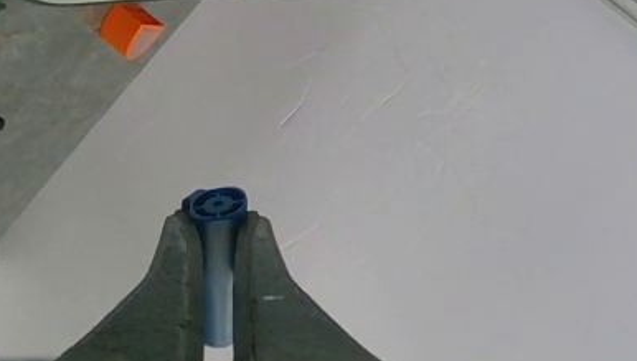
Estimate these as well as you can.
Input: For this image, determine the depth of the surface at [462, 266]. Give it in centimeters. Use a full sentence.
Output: The camera sees the surface at [462, 266] at a depth of 84.7 cm.
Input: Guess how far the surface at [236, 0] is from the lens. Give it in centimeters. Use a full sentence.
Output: From where the picture was taken, the surface at [236, 0] is about 83.9 cm away.
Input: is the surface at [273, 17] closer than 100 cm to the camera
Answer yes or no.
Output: Yes.
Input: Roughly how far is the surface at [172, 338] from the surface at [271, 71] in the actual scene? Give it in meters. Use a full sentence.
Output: The Euclidean distance from the surface at [172, 338] to the surface at [271, 71] measures 0.770 m.
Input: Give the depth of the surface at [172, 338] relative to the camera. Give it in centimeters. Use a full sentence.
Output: Measured from the camera, the surface at [172, 338] is 8.4 cm away.
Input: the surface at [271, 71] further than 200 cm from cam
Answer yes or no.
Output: No.
